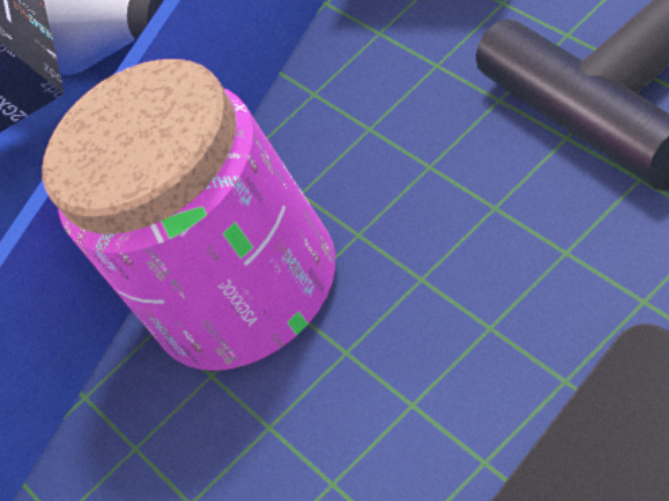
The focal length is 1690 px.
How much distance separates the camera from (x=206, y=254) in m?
0.631

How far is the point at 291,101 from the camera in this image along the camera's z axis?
30.53 inches

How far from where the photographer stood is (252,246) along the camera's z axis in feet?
2.105

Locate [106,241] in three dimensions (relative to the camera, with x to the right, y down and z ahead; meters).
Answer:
(-0.085, -0.004, 0.630)

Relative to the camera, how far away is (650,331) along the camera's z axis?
1.988ft

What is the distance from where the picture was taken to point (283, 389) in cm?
67.1

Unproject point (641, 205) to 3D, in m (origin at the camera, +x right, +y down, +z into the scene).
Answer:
(0.119, -0.017, 0.654)

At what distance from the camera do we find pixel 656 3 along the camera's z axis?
0.682 m

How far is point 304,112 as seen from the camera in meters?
0.767

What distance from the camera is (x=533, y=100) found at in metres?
0.690

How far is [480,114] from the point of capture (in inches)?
28.38

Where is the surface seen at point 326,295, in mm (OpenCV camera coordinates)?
(-3, 18, 683)
